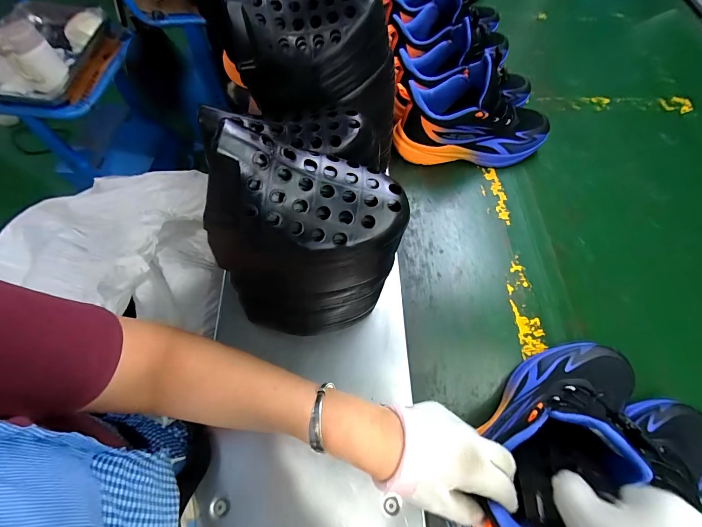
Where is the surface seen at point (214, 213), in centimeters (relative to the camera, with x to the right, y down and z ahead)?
(-9.9, -3.7, 24.4)

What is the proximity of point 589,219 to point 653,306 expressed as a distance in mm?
151

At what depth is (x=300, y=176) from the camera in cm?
24.4

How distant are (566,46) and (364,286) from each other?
873 mm

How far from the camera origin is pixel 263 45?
33.2cm

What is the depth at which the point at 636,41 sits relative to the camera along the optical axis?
76.0cm

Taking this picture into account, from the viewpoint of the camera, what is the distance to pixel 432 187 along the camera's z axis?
56.0cm

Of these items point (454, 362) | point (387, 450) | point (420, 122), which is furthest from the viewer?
point (420, 122)

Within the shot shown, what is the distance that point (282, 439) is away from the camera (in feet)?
1.216

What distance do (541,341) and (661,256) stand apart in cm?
25.6

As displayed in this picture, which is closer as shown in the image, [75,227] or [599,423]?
[599,423]

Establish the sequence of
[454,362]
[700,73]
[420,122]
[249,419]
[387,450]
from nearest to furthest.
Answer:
1. [387,450]
2. [249,419]
3. [454,362]
4. [420,122]
5. [700,73]

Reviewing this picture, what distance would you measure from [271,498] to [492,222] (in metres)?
0.472

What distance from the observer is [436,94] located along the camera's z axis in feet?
1.749

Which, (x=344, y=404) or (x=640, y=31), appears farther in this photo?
(x=640, y=31)

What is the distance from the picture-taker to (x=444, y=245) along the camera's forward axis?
502mm

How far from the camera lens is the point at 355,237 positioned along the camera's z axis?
10.06 inches

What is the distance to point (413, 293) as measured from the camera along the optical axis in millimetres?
469

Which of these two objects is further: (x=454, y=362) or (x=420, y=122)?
(x=420, y=122)

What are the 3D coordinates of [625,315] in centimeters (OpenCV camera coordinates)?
(38.4, 7.3, 46.6)

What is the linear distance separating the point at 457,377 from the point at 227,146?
0.371 m

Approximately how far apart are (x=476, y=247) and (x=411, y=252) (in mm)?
99

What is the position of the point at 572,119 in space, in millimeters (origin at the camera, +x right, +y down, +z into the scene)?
(427, -278, 642)
